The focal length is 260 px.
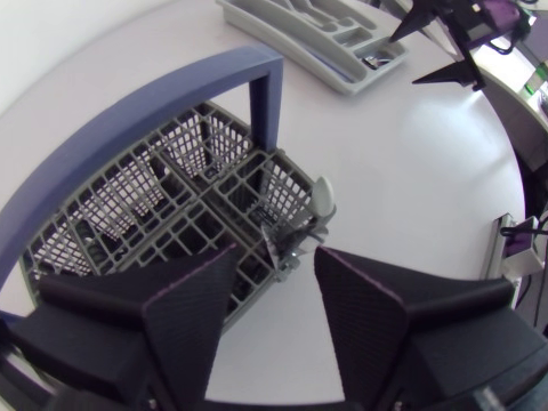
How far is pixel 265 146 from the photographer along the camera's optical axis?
7.11 inches

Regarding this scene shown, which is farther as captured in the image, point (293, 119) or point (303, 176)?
point (293, 119)

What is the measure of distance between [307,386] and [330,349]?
0.162 ft

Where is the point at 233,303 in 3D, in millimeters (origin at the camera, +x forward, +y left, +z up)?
(151, 25, -61)

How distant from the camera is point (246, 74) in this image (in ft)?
0.324

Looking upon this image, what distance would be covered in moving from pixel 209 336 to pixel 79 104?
454 mm

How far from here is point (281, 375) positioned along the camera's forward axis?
0.233 meters

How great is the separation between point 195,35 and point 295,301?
0.504 m

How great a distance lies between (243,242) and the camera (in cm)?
16.2

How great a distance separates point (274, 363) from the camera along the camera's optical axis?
0.778 feet

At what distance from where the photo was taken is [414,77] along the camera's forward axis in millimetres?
466

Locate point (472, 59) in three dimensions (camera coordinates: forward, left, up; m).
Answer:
(0.221, -0.258, 0.182)

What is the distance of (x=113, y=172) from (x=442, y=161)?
46.6 centimetres

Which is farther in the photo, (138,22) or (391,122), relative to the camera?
(138,22)

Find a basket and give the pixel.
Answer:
[128,217]

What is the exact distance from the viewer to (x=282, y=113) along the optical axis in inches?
14.29

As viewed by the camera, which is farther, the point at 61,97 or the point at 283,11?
the point at 283,11

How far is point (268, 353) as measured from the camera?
0.790 feet
